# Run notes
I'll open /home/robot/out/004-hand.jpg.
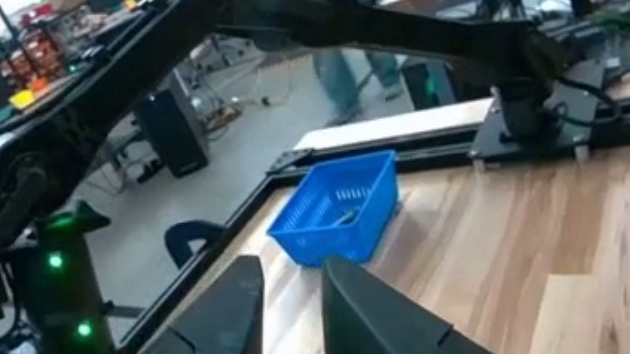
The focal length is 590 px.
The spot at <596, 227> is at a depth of 21.8 inches.
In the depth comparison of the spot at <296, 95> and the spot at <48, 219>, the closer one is the spot at <48, 219>.
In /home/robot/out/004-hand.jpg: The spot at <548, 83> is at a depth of 25.7 inches.
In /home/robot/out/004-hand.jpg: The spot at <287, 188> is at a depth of 34.4 inches.
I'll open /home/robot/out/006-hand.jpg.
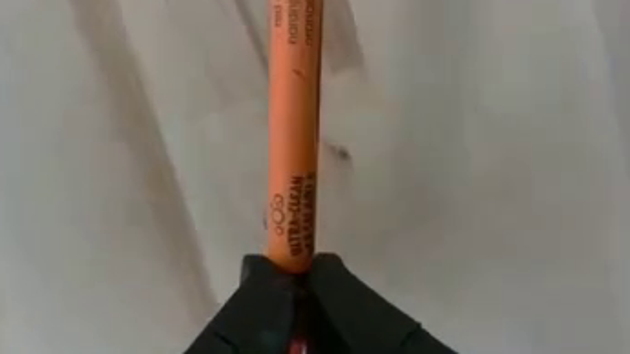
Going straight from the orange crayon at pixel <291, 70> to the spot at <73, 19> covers 1.8 inches.
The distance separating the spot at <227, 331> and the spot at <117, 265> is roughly 2.1 inches.
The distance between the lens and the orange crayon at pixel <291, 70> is 3.6 inches.
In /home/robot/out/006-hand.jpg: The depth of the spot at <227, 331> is 2.8 inches.
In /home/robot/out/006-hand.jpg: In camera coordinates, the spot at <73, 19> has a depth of 4.2 inches.
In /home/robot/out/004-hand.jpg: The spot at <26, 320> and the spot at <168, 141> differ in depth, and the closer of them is the spot at <26, 320>.
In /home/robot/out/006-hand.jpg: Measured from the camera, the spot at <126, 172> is 4.4 inches away.
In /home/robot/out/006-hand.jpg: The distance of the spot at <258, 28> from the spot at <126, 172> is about 1.5 inches.
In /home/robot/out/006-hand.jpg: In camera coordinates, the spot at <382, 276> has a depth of 4.7 inches.
